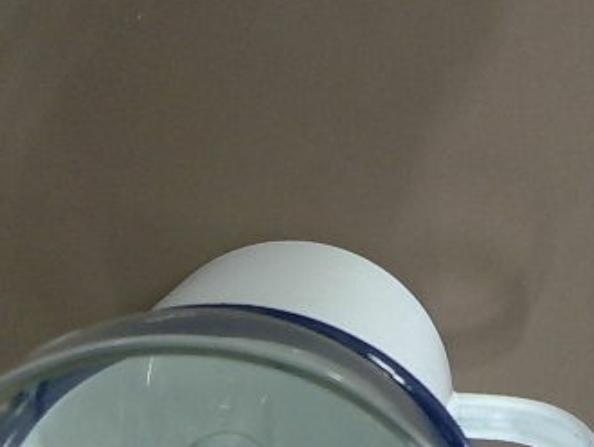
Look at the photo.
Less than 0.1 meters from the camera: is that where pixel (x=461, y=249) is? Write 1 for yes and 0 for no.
0

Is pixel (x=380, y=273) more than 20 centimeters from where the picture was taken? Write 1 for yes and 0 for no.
1

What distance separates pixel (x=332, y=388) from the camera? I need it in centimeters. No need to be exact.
Depth: 16 centimeters.

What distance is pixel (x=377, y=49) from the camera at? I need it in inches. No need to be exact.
10 inches from the camera.

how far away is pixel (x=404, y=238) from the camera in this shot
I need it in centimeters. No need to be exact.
The camera is 26 centimeters from pixel (x=404, y=238).

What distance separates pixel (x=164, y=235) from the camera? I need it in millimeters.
I'd say 267 millimeters.

